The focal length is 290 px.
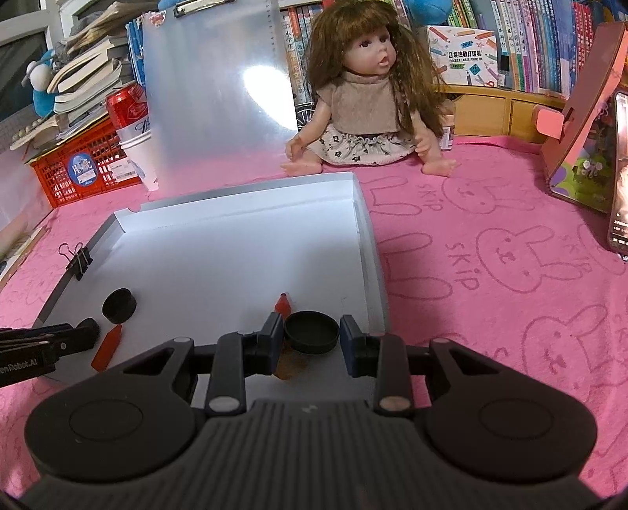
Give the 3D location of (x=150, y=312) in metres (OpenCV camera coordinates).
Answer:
(-0.134, 0.053, 0.215)

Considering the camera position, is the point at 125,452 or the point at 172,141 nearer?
the point at 125,452

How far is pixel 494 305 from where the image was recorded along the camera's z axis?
177 millimetres

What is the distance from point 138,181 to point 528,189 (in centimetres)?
62.8

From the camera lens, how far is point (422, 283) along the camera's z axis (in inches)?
8.10

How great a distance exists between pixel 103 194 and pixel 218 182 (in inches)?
12.21

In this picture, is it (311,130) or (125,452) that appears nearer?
(125,452)

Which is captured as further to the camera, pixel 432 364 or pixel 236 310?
pixel 236 310

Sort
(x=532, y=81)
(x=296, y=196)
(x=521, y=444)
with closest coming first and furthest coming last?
(x=521, y=444)
(x=296, y=196)
(x=532, y=81)

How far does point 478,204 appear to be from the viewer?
26.9 cm

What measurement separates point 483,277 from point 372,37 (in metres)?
0.28

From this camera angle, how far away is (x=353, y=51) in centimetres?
27.5

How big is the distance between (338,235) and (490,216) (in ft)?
0.51

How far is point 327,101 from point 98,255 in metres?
0.34

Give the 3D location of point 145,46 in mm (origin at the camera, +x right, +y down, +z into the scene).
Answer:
(-264, -325, 324)

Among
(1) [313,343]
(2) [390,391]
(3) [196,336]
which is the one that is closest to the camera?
(2) [390,391]

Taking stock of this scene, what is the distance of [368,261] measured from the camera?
0.656 feet

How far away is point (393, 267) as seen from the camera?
223 mm

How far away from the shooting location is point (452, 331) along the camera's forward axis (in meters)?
0.17

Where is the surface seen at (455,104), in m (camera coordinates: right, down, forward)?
(0.204, -0.206, 0.340)

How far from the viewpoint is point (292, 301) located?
20.6 cm

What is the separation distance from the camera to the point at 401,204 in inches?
11.25

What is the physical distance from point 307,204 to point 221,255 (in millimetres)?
99
